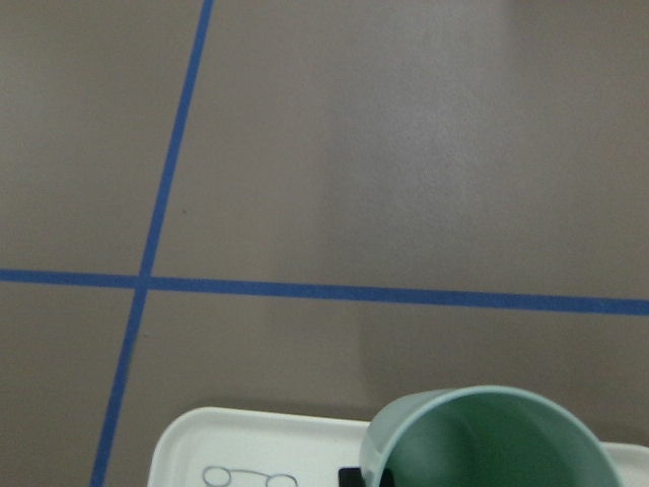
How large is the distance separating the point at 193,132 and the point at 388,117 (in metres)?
0.162

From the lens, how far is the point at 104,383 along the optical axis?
33.6 centimetres

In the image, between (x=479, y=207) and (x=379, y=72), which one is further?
(x=379, y=72)

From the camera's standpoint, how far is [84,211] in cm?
38.5

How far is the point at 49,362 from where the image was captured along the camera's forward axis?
348 millimetres

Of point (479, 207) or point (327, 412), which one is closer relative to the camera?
point (327, 412)

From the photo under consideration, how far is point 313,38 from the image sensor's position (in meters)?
0.399

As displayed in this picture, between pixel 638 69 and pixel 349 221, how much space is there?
0.777 ft

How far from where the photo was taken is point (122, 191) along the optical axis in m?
0.385

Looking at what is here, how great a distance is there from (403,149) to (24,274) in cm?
31.6

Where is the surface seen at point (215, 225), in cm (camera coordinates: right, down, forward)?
(-8.4, -1.2, 36.0)

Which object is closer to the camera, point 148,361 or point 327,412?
point 327,412

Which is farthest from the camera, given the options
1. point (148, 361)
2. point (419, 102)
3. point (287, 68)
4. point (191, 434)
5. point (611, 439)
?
point (287, 68)

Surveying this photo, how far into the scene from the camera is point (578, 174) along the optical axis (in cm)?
32.2

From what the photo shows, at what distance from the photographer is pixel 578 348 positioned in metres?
0.289

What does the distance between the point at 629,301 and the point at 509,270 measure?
2.87 inches

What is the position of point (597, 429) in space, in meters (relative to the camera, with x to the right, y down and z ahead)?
(0.161, 0.111, 0.274)

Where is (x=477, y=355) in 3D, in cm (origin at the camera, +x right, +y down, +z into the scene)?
(9.7, 7.3, 29.8)

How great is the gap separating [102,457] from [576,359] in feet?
1.043

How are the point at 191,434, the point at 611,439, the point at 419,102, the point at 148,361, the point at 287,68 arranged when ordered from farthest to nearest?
the point at 287,68 > the point at 419,102 > the point at 148,361 > the point at 191,434 > the point at 611,439

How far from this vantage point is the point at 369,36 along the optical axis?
1.276ft

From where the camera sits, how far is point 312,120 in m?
0.373

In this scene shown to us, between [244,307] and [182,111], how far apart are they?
0.183 m
